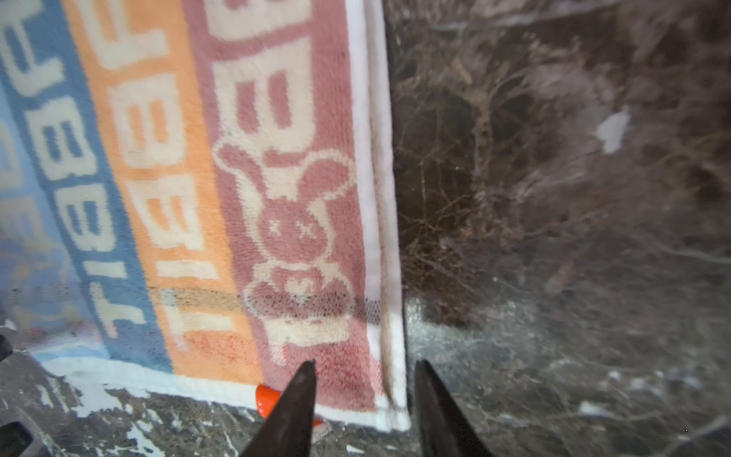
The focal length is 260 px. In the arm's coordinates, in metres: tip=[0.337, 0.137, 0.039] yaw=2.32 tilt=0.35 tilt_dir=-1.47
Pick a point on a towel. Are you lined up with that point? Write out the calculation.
Towel: pixel (199, 243)
Going straight down, the gripper lands at: (373, 339)
Error right in the picture ~ -0.083 m
Error up in the picture ~ 0.037 m
Picture right, in the arm's axes = (cos(yaw), sin(yaw)) = (cos(2.32), sin(2.32)) = (-0.681, 0.732)
Picture up, in the arm's axes = (-sin(yaw), cos(yaw)) = (-0.732, -0.681)
Move = error right * picture right + error up * picture up = -0.083 * (-0.681, 0.732) + 0.037 * (-0.732, -0.681) = (0.029, -0.086) m
Goal = tip + move = (0.337, 0.137) + (0.029, -0.086) = (0.366, 0.051) m
Distance to move = sqrt(0.029**2 + (-0.086)**2) = 0.091 m
Lined up (within 0.02 m)? 0.091 >= 0.02, so no
